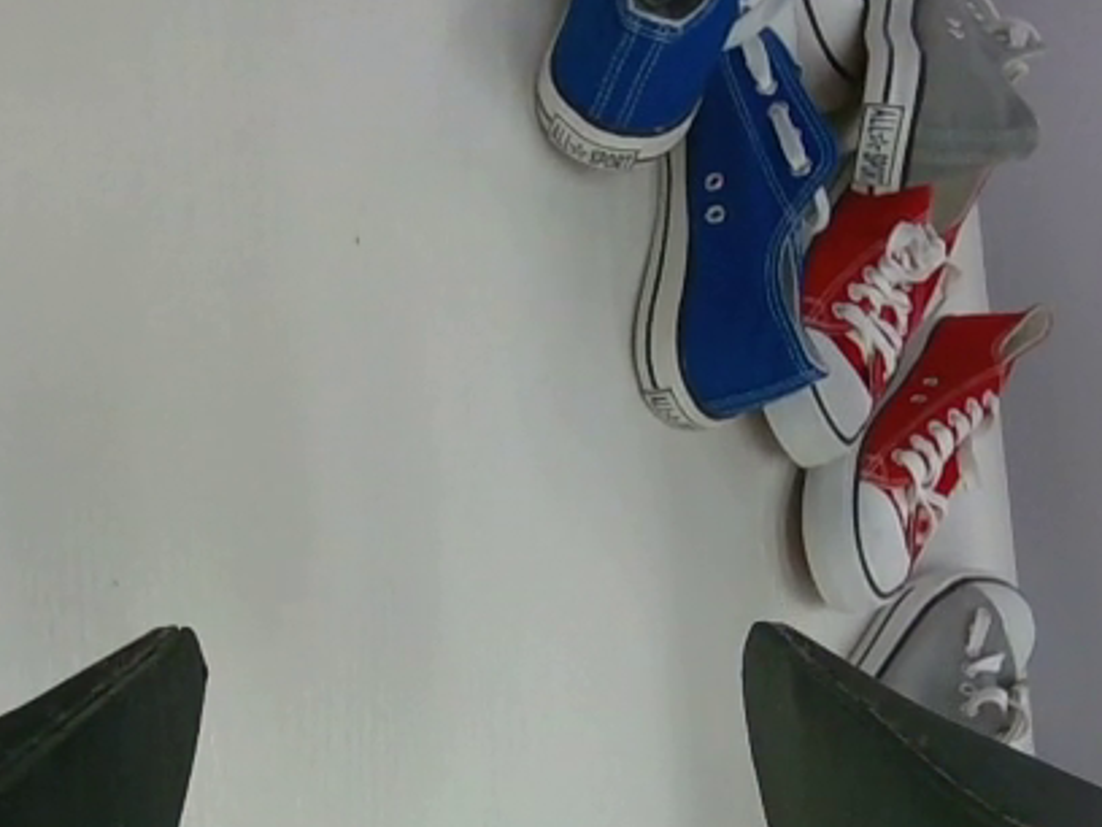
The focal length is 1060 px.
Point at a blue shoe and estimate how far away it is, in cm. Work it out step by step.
Pixel: (722, 347)
Endpoints: (724, 420), (749, 43)
Apparent size = sqrt((749 - 724)**2 + (420 - 43)**2) = 378 px
True size ~ 17.9 cm
Depth = focal length * true size / apparent size = 1060 * 17.9 / 378 = 50.2 cm
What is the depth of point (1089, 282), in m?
0.765
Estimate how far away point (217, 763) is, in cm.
33.2
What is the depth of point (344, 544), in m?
0.372
